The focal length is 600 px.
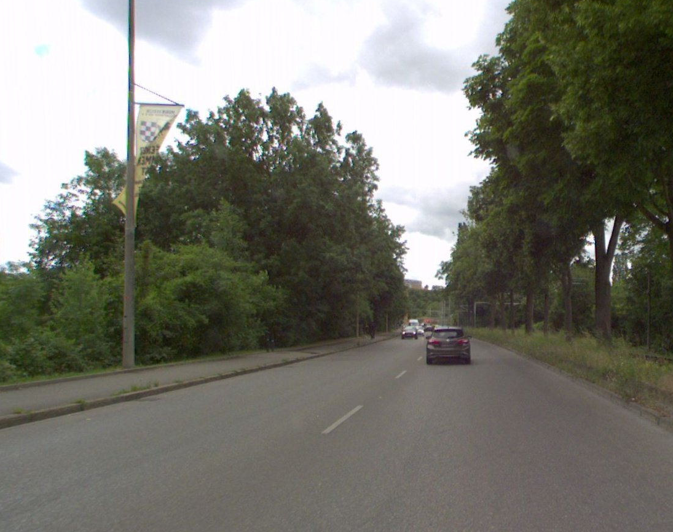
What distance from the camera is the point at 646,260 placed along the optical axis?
4897 cm

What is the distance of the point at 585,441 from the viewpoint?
6968mm

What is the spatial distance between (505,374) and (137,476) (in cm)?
1312

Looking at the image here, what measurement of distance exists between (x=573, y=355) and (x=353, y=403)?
9781 mm

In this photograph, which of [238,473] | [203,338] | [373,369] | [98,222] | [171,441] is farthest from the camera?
[98,222]

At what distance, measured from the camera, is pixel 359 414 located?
10150 mm

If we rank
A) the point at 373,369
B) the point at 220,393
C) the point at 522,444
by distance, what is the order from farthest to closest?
the point at 373,369, the point at 220,393, the point at 522,444

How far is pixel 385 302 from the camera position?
79.2m

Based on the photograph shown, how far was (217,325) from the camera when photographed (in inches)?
1041

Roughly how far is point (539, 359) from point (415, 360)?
222 inches

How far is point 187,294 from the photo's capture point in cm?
2476

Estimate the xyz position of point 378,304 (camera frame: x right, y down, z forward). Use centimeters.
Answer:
(607, 501, 7911)

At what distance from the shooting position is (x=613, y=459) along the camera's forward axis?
19.6ft

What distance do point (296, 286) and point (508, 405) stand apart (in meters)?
32.2

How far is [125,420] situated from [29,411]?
1.48 meters

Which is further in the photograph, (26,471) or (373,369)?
(373,369)

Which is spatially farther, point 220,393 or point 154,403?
point 220,393

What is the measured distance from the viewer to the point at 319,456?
23.1ft

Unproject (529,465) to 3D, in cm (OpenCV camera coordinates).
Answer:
(205, 210, 593)

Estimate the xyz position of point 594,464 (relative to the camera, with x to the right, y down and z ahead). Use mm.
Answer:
(2725, 2074, 5757)

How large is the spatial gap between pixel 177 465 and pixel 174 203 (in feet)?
108

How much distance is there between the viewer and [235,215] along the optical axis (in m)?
36.8

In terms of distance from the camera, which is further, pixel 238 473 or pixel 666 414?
pixel 666 414
